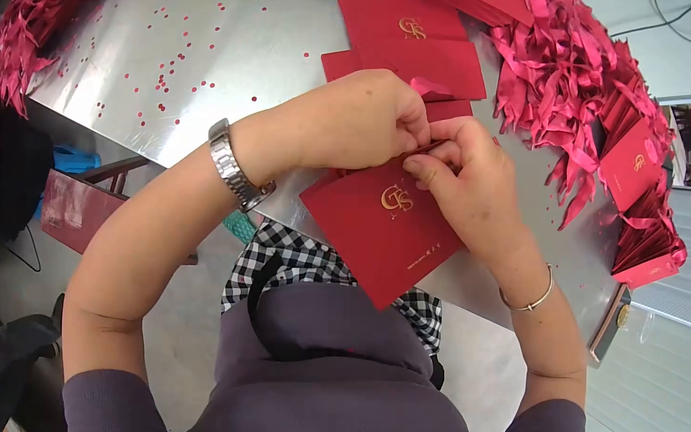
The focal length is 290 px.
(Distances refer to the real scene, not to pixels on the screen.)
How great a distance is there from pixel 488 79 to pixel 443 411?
361mm

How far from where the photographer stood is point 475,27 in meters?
0.280

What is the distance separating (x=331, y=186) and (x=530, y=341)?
252 millimetres

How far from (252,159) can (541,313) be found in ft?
0.856

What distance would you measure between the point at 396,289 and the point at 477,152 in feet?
0.507

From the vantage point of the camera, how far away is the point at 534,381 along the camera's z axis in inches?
9.17

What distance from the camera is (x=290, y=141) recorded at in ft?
0.497

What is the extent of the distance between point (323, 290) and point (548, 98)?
1.221 ft

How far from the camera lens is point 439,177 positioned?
8.33 inches

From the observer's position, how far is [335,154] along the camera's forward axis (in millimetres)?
164

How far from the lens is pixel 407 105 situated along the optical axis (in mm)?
176

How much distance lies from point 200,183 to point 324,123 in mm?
75

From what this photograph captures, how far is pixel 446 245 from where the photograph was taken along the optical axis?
0.284m

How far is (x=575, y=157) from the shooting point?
304 millimetres

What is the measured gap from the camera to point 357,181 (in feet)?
0.789

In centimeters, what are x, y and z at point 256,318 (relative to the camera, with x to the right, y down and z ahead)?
(-10.7, 11.9, 31.8)

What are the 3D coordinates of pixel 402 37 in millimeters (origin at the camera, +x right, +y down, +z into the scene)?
(55, -190, 257)

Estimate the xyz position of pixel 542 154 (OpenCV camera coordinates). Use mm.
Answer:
(255, -89, 310)
